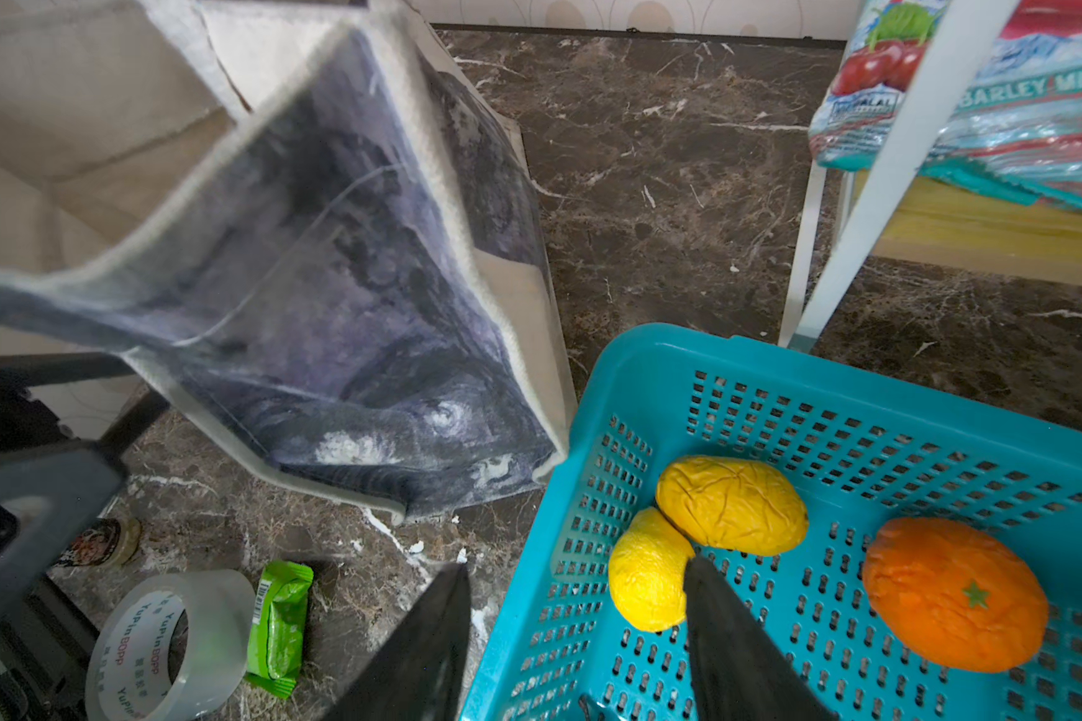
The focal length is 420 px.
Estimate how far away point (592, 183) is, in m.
0.41
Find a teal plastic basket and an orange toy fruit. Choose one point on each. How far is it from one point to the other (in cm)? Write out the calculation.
Teal plastic basket: at (820, 375), depth ≈ 19.5 cm
Orange toy fruit: at (955, 595), depth ≈ 19.6 cm
Difference across the image ≈ 11.6 cm
Depth difference = 19.6 - 19.5 = 0.1 cm
Total distance = sqrt(difference across the image^2 + depth difference^2) = sqrt(11.6^2 + 0.1^2) = 11.6 cm
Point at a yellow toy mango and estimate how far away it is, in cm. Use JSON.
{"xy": [730, 504], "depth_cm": 22.9}
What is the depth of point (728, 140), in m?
0.39
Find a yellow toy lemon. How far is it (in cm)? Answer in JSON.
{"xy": [646, 569], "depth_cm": 22.9}
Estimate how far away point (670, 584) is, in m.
0.23
